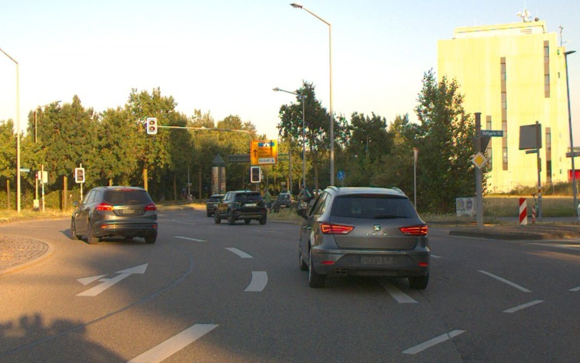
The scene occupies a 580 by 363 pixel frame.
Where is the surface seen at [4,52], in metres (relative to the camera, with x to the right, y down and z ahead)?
(-17.98, -7.75, 52.19)

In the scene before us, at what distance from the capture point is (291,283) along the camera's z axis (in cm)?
1261

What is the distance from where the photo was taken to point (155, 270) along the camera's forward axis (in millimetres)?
14631

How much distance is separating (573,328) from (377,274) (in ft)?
9.61

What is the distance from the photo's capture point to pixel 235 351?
748 cm

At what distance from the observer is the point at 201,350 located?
7.41 m

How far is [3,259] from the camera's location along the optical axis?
1554 cm

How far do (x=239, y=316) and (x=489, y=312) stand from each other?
2891mm

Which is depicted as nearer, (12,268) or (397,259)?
(397,259)

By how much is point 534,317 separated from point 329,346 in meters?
2.98

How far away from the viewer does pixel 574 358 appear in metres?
7.33

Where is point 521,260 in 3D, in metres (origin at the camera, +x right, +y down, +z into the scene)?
(4.59, 1.50, 16.85)

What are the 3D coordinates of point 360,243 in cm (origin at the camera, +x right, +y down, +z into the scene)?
(94, 78, 1116)

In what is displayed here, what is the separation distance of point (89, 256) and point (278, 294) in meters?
7.41

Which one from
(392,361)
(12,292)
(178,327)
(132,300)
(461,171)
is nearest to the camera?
(392,361)

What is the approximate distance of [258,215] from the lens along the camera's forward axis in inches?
1515

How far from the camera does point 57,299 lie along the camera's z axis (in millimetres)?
10590

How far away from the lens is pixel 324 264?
11091 mm

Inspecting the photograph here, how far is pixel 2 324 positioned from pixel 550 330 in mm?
5653

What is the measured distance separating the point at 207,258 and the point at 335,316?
8.05 m

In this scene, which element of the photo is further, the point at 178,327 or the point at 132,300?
the point at 132,300

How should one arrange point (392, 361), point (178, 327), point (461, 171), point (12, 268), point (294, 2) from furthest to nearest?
point (461, 171) → point (294, 2) → point (12, 268) → point (178, 327) → point (392, 361)

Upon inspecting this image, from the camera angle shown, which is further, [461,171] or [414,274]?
[461,171]
